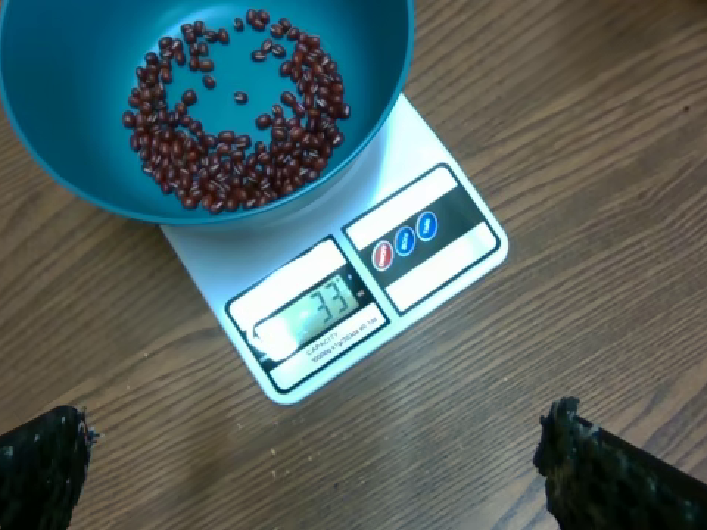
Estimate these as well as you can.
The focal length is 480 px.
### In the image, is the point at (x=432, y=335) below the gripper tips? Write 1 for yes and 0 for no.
0.

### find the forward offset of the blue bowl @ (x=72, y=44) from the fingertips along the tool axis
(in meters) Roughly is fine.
Around 0.17m forward.

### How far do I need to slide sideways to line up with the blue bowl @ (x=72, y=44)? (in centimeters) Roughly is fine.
About 12cm to the left.

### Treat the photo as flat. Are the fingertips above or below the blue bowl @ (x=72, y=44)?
The fingertips appear below the blue bowl @ (x=72, y=44) in the photo.

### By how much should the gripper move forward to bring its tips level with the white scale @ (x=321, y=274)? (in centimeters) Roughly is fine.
Approximately 15cm.

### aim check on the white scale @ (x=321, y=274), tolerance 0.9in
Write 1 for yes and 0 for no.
0

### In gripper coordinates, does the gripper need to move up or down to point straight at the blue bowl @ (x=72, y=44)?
Move the gripper up.

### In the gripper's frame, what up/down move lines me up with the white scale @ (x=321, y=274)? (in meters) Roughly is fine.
It's 0.04m down in the gripper's frame.

